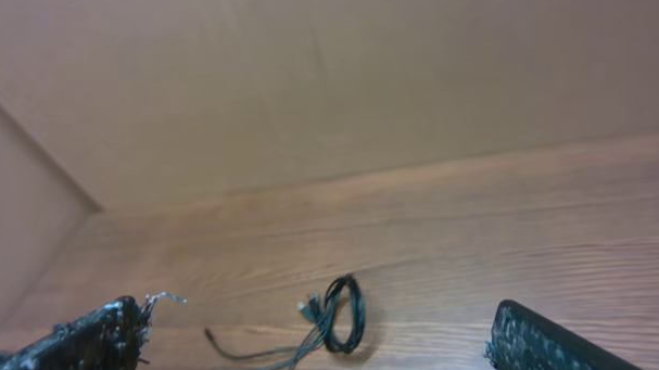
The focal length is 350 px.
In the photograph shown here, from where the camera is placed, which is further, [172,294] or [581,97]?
[172,294]

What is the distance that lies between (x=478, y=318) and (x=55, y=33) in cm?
95.2

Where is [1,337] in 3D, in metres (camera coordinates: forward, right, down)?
(0.812, -0.776, 0.362)

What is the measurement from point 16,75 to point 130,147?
0.905ft

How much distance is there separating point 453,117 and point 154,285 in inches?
29.49

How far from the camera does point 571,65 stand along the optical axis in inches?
24.76

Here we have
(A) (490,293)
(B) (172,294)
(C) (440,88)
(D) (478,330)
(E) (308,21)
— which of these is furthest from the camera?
(B) (172,294)

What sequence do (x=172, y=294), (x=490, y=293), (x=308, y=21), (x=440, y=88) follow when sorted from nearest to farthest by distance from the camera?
(x=490, y=293) → (x=308, y=21) → (x=440, y=88) → (x=172, y=294)

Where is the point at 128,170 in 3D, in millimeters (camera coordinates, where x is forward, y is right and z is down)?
(957, -554, -39)

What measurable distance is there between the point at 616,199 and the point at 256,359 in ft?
2.20

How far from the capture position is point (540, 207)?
25.06 inches

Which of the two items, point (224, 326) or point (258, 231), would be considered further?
point (258, 231)

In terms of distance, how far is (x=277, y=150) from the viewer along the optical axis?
2.762ft

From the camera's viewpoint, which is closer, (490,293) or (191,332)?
(490,293)

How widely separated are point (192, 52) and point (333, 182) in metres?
0.42

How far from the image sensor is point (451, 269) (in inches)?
23.65

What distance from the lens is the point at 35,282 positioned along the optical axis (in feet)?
3.06

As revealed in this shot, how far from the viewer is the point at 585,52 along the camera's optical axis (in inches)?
24.03

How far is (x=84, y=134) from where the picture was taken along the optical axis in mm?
883

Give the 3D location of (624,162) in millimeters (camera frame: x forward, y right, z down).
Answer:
(655, 547, -42)

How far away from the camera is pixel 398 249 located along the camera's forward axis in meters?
0.66

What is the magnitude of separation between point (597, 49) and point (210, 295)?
84.8 cm

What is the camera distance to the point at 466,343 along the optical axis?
50.7 centimetres
